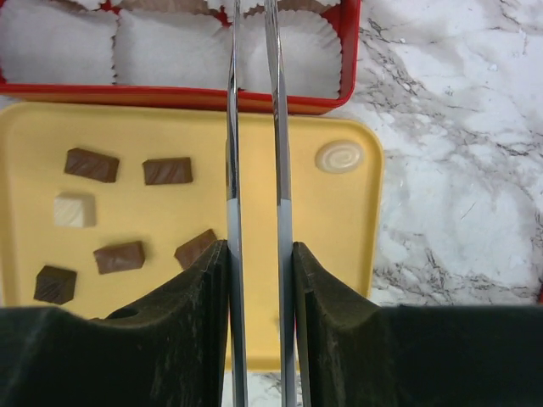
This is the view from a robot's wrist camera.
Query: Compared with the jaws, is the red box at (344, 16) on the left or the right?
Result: Right!
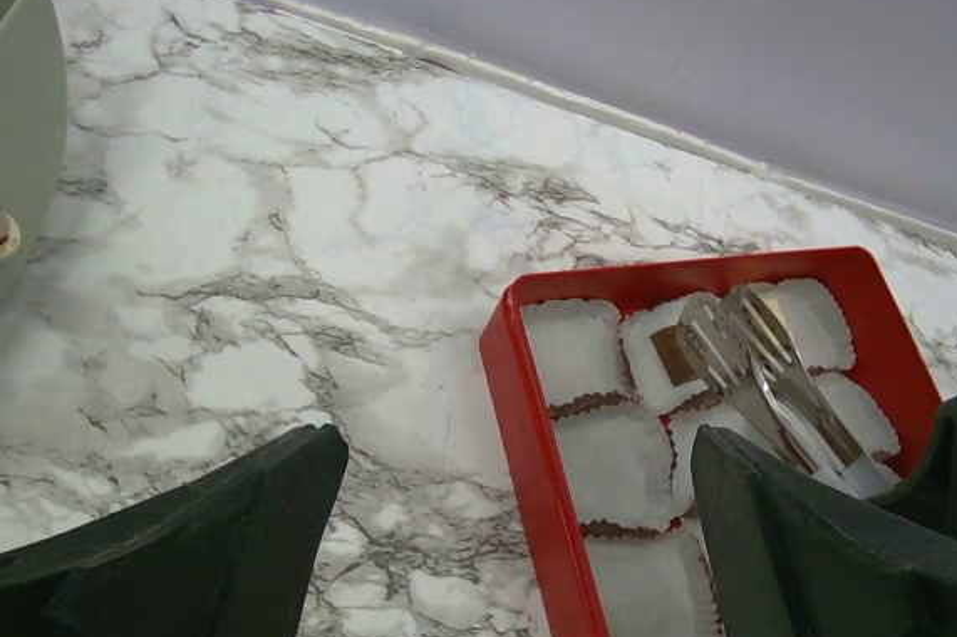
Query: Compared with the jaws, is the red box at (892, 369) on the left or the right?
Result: Right!
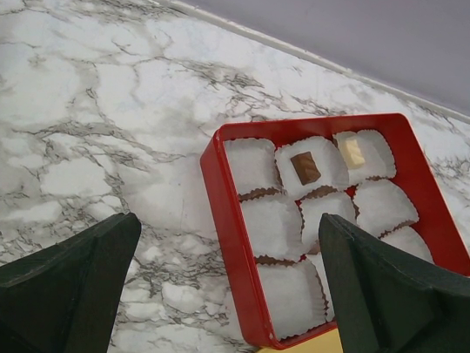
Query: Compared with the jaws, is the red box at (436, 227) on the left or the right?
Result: Right!
